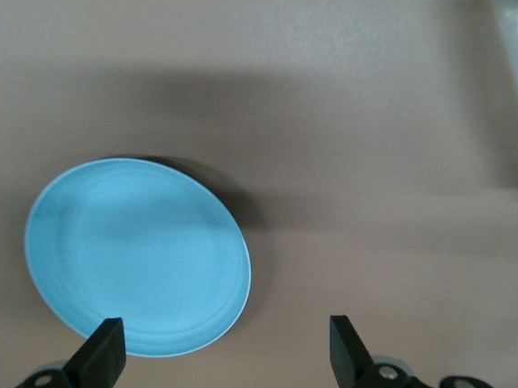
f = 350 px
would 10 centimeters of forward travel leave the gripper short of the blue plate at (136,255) Yes
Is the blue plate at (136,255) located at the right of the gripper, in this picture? No
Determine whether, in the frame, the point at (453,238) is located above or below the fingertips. Above
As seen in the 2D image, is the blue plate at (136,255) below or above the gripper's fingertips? Above
